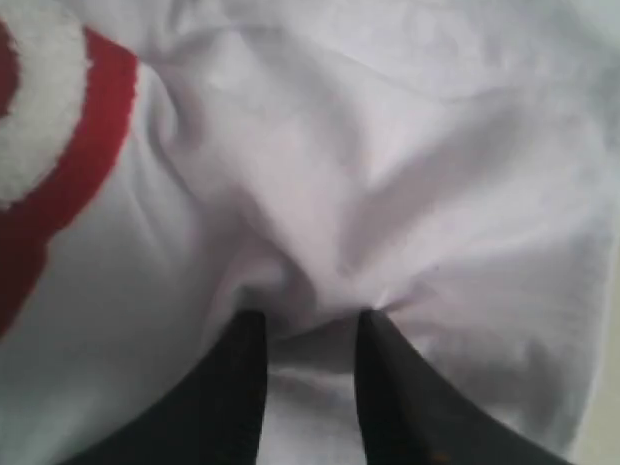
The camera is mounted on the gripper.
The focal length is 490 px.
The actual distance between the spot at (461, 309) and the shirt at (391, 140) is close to 4.8cm.
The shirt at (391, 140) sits 12.6cm from the camera.
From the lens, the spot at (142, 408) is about 11.5cm away.
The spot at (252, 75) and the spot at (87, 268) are 6.0cm apart.
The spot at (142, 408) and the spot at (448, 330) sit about 7.6cm from each other.
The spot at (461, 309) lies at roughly 13.0cm from the camera.
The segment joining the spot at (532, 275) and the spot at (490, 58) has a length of 6.0cm.
